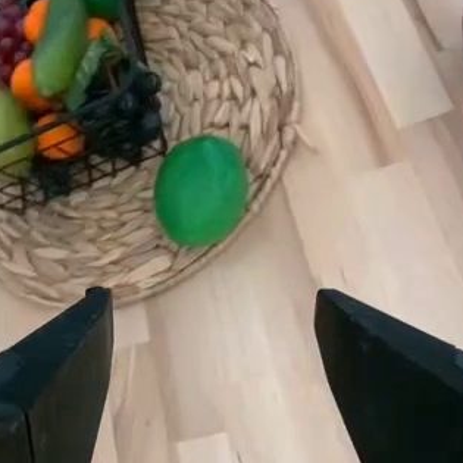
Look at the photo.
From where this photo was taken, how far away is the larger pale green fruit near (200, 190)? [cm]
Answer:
33 cm.
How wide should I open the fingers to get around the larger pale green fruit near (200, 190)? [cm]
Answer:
7 cm.
